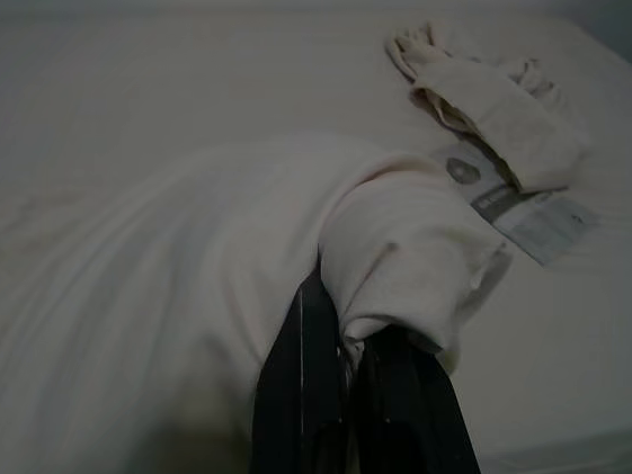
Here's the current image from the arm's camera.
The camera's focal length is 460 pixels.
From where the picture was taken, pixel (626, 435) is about 41 centimeters away.
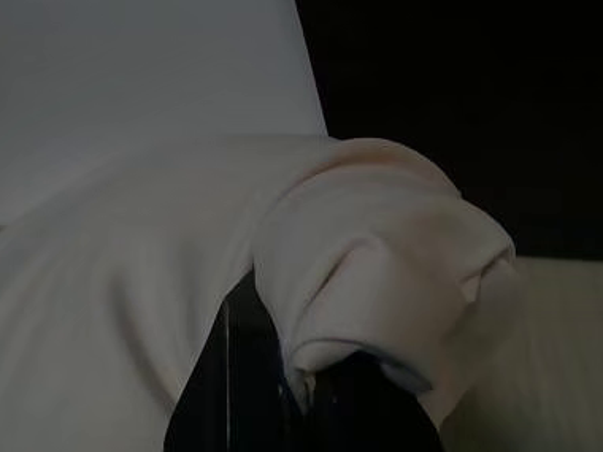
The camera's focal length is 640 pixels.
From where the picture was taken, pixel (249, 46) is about 43 centimeters away.
